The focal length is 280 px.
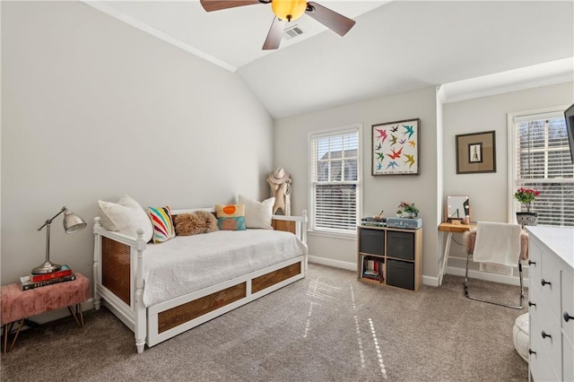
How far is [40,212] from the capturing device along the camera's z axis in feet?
7.68

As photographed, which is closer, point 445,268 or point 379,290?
point 379,290

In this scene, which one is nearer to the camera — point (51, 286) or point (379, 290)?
point (51, 286)

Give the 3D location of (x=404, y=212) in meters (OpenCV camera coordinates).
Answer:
(1.42, 0.27, 3.34)

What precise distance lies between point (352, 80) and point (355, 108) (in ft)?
1.43

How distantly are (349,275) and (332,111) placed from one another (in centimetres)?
233

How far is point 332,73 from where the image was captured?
3.53 m

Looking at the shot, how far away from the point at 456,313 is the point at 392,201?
1.44 meters

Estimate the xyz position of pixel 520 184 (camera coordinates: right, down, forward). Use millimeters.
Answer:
(2793, -80, 3295)

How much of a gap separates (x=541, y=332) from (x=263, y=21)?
3186 millimetres

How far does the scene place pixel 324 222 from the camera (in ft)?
13.9

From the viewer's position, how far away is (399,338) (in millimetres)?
2105

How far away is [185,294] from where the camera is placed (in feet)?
7.23

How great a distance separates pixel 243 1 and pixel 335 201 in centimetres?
285

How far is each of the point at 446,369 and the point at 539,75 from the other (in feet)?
10.7

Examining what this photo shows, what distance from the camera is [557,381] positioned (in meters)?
1.09

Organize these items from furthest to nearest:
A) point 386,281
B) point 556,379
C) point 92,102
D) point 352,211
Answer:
point 352,211 → point 386,281 → point 92,102 → point 556,379

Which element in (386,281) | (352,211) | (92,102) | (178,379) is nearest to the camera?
(178,379)

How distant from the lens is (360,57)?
3.21 metres

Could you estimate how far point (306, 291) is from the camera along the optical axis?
3055mm

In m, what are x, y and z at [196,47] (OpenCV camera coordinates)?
(-1.11, -1.77, 3.38)

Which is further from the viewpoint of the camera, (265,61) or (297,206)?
(297,206)

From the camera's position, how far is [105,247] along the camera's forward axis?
8.20 feet
